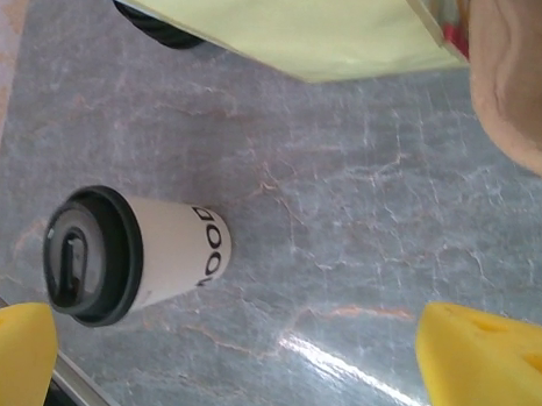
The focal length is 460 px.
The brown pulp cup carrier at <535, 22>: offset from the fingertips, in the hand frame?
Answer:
11.3 centimetres to the right, 4.2 centimetres up, 10.6 centimetres forward
